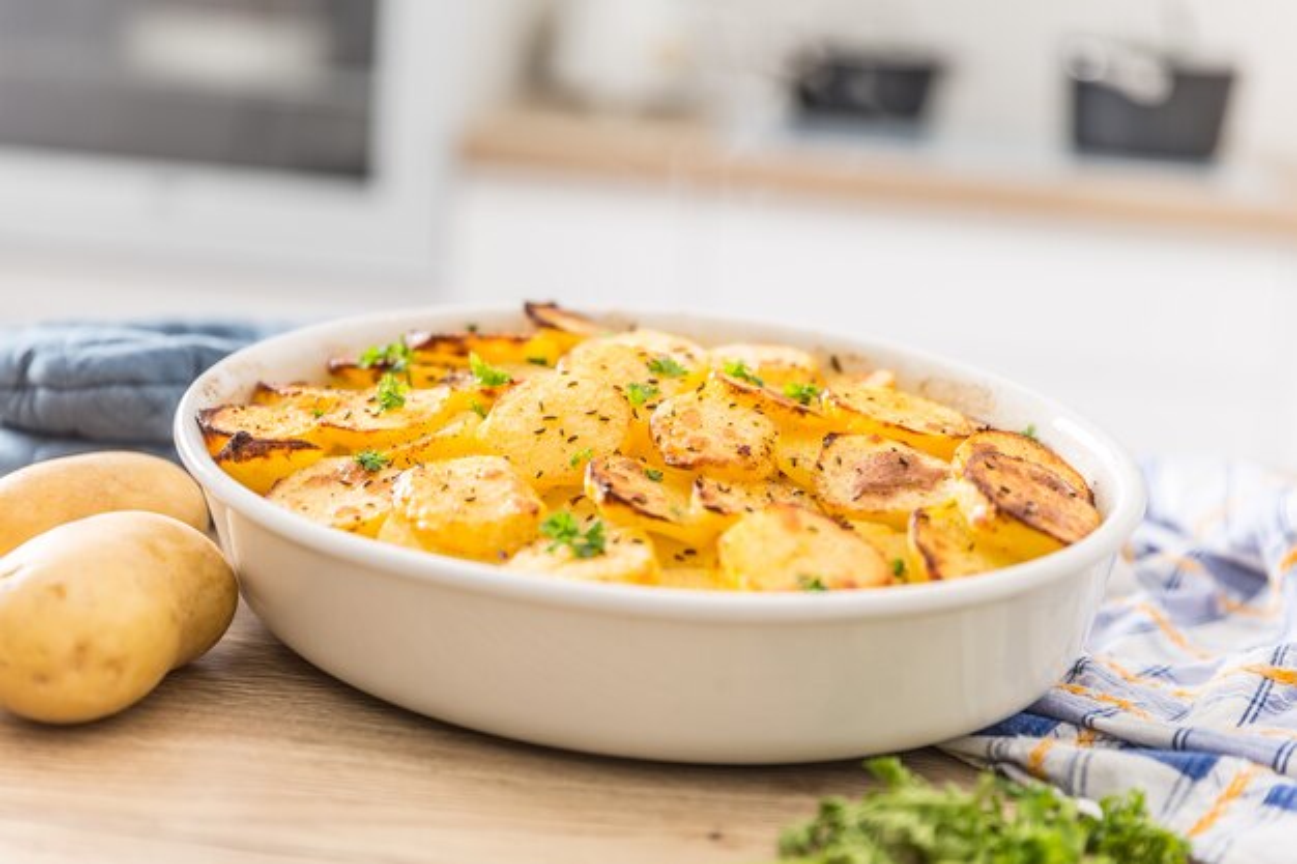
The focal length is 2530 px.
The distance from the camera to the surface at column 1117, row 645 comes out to 89.8 centimetres.
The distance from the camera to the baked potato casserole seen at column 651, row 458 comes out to 84.2 centimetres.
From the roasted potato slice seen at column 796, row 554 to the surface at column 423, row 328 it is 25.7 centimetres.
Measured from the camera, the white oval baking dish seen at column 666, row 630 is 73.1 centimetres away.
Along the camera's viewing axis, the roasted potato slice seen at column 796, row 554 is 75.9 centimetres out.
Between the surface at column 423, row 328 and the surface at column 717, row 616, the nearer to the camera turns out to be the surface at column 717, row 616.
